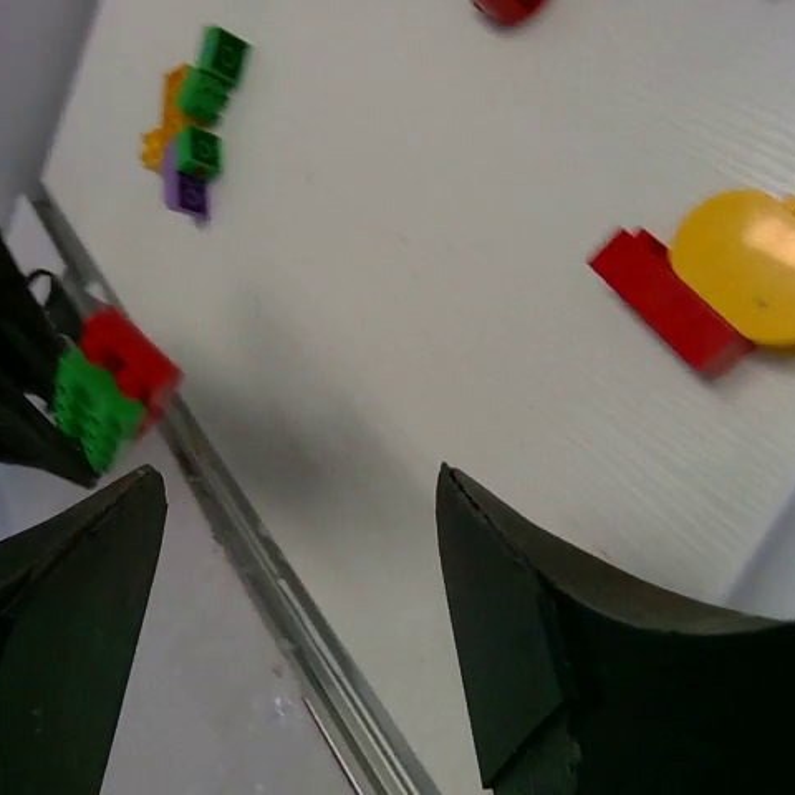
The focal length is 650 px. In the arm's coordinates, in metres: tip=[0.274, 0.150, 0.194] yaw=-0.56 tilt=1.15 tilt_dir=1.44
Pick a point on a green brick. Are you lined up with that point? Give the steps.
Green brick: at (222, 57)
Where the gripper would land if it went straight down: (597, 477)
Error right in the image ≈ -0.254 m
Error up in the image ≈ 0.302 m
Image right, in the arm's axes = (cos(yaw), sin(yaw)) = (cos(-0.56), sin(-0.56)) = (0.847, -0.531)
Image up, in the arm's axes = (-sin(yaw), cos(yaw)) = (0.531, 0.847)
Move = error right * image right + error up * image up = -0.254 * (0.847, -0.531) + 0.302 * (0.531, 0.847) = (-0.055, 0.391) m
Goal = tip + move = (0.274, 0.150) + (-0.055, 0.391) = (0.219, 0.541) m
Length of the move = sqrt((-0.055)^2 + 0.391^2) = 0.395 m
Lined up (within 0.02 m)? 0.395 >= 0.02, so no
